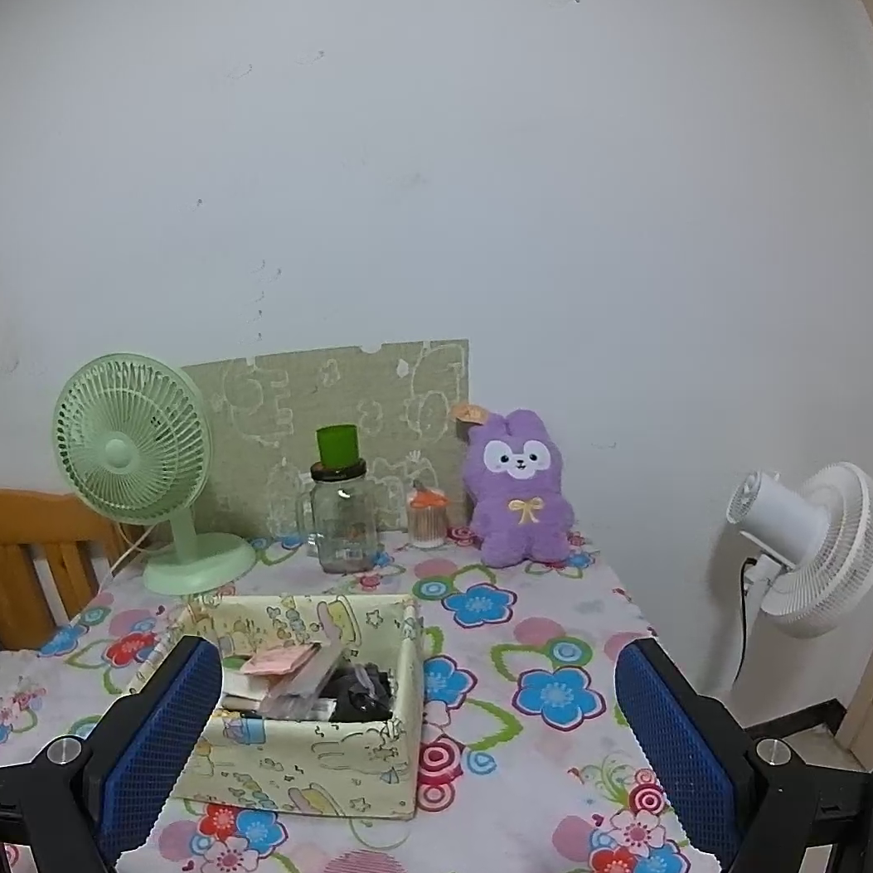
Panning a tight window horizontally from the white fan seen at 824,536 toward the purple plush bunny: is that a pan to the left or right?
Left.
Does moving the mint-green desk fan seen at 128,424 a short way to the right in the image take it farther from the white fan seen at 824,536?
No.
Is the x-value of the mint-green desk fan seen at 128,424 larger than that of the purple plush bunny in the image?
No.
